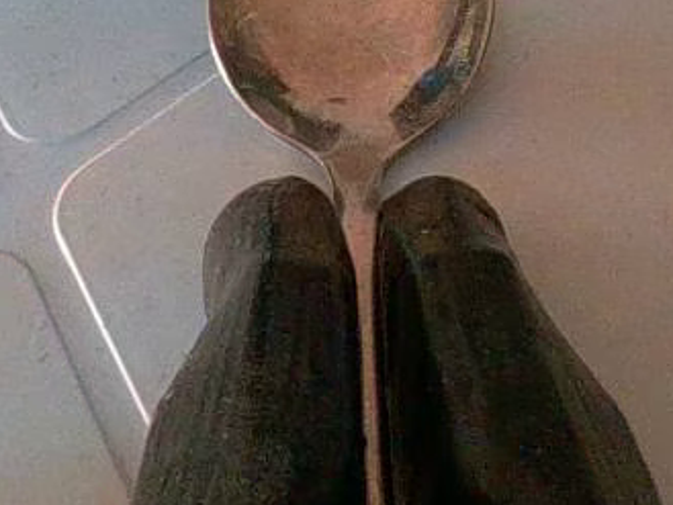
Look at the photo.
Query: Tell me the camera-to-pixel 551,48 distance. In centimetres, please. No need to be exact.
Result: 12 centimetres
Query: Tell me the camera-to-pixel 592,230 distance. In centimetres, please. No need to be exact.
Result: 11 centimetres
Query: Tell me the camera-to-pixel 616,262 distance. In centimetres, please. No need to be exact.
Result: 11 centimetres
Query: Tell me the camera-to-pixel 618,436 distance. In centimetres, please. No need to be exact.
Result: 7 centimetres
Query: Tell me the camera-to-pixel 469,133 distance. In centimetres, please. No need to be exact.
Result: 12 centimetres
